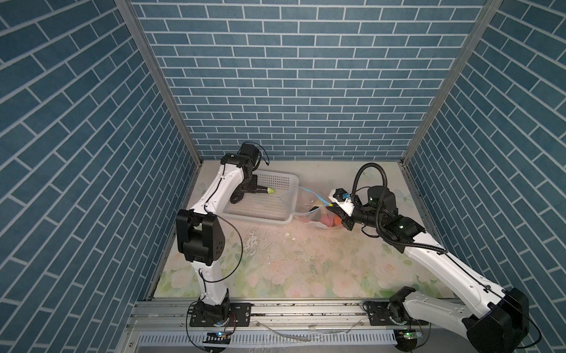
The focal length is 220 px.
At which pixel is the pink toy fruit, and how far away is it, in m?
(328, 219), 0.793 m
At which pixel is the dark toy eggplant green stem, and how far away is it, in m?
(259, 189), 1.060 m
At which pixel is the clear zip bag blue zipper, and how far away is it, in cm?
(306, 206), 98.5 cm
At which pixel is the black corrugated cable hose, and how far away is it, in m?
(428, 247), 0.504 m
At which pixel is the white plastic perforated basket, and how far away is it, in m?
(271, 208), 0.545 m
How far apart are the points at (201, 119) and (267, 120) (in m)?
0.322
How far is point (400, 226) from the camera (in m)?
0.554
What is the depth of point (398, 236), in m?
0.540
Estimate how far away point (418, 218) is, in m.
1.019
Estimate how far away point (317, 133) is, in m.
1.126
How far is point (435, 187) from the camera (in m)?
1.018
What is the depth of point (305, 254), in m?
0.896
